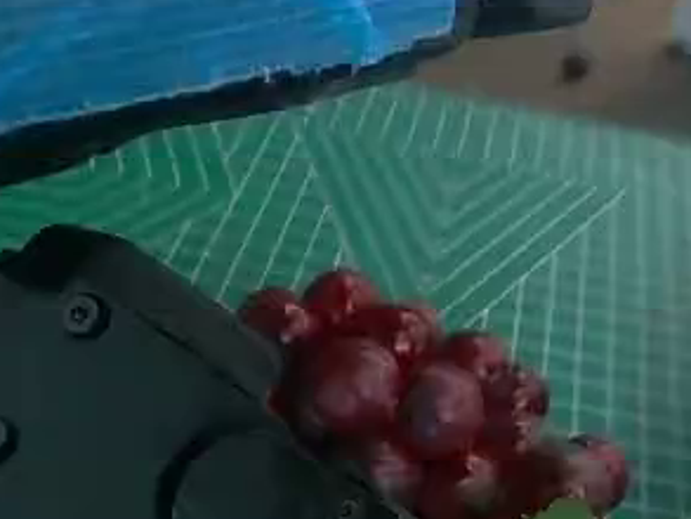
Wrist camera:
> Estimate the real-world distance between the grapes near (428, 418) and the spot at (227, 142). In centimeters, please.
Estimated: 19 centimeters.
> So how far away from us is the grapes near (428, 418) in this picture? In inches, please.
It's roughly 7 inches from the lens.
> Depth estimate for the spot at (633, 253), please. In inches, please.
Roughly 12 inches.
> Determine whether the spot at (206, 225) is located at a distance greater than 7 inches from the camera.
Yes.
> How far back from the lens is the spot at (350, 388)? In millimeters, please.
I'd say 182 millimeters.
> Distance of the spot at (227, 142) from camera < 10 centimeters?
No.
